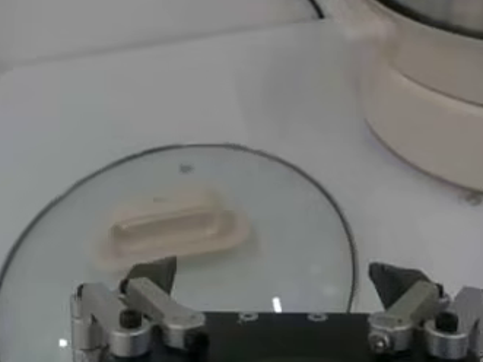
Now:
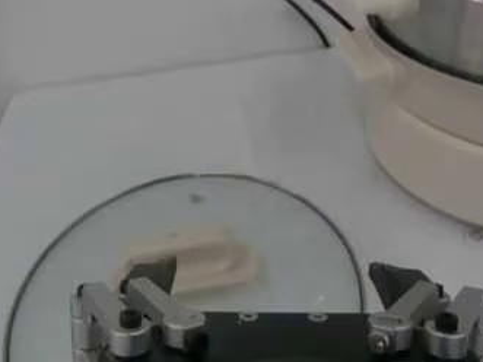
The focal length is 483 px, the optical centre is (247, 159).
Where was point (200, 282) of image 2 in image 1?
[187, 248]
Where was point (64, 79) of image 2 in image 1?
[52, 53]
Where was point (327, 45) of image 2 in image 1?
[322, 16]
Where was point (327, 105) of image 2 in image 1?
[320, 75]
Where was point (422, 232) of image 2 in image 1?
[417, 198]
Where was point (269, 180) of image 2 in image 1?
[260, 149]
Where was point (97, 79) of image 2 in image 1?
[85, 53]
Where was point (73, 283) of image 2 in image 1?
[60, 254]
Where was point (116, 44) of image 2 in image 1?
[103, 16]
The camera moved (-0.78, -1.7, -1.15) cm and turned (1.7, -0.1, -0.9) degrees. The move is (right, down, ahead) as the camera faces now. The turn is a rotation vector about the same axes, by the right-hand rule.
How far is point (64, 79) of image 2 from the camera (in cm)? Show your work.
Match in image 1: (52, 53)
Lens distortion: small
With the camera's turn undone = (52, 53) rotated by (-1.7, 0.1, 0.9) degrees = (56, 65)
Parallax in y = 65 − 79 = -14 px
Pixels from centre = 65 − 159 = -94 px
Depth = (focal length × move down − pixels from centre × move ahead) / parallax = (483 × (-1.7) − (-94) × (-1.15)) / (-14) = (-821.1 − 108.1) / (-14) = -929.2 / (-14) = 66.4 cm
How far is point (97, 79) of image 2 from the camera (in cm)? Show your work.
Match in image 1: (85, 53)
Lens distortion: small
With the camera's turn undone = (85, 53) rotated by (-1.7, 0.1, 0.9) degrees = (88, 65)
Parallax in y = 65 − 79 = -14 px
Pixels from centre = 65 − 159 = -94 px
Depth = (focal length × move down − pixels from centre × move ahead) / parallax = (483 × (-1.7) − (-94) × (-1.15)) / (-14) = (-821.1 − 108.1) / (-14) = -929.2 / (-14) = 66.4 cm
